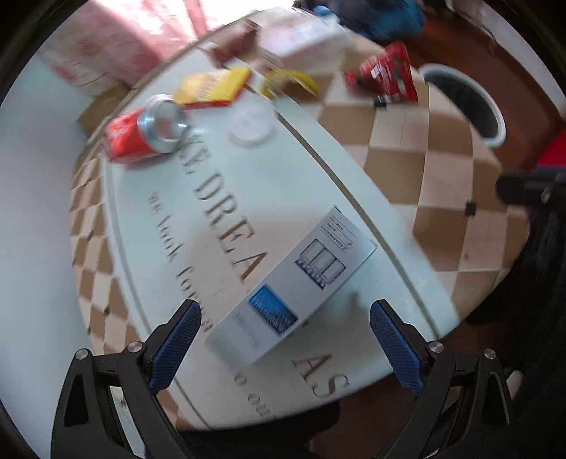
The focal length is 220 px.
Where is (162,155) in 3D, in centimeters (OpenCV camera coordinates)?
(-12.2, -8.4, 18.1)

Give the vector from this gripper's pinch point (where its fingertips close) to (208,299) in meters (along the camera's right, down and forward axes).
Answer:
(-0.054, 0.008, 0.013)

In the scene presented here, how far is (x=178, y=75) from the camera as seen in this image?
0.683 feet

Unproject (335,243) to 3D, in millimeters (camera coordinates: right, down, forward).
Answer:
(23, 2, 97)

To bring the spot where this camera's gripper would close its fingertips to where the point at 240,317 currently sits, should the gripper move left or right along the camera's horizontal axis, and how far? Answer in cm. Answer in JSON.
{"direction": "left", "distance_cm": 2.2}

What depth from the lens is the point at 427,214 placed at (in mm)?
118

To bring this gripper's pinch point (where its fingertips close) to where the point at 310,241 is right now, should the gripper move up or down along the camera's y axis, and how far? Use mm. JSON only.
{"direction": "up", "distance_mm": 34}

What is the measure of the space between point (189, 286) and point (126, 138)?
0.511 feet

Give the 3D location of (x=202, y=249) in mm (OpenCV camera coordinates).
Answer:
(-60, 7, 151)

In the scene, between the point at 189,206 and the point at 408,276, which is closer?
the point at 408,276

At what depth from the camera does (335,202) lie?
0.438ft

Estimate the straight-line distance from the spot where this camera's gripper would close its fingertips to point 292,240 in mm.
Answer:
35

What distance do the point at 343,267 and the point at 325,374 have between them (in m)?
0.077

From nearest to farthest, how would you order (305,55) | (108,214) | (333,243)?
(333,243) < (305,55) < (108,214)

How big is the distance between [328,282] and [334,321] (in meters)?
0.041

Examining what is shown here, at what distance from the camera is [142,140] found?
155 mm

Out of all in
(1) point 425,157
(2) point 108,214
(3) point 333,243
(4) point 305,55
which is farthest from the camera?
(2) point 108,214

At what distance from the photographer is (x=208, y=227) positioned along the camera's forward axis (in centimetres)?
15.2

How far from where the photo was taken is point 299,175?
0.466ft

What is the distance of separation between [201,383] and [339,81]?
27.8cm

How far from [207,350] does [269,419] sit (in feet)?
0.232

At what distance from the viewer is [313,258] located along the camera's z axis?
9.9 cm

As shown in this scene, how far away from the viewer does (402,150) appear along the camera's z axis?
0.127 metres

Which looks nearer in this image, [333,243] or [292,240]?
[333,243]

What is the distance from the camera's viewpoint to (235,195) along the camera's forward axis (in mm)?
151

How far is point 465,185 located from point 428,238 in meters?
0.055

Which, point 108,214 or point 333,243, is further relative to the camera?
point 108,214
